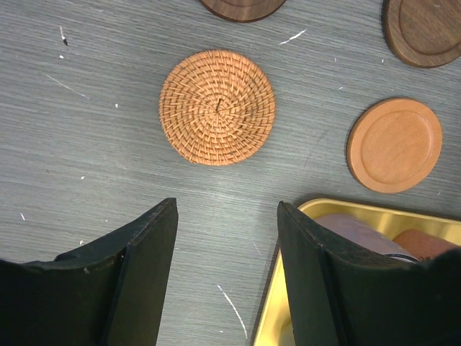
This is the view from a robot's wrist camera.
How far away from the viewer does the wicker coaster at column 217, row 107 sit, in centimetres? 23.9
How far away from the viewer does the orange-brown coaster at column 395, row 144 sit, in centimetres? 26.0
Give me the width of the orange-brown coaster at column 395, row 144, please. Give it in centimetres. 9.0
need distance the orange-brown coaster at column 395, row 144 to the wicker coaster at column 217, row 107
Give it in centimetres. 16.7
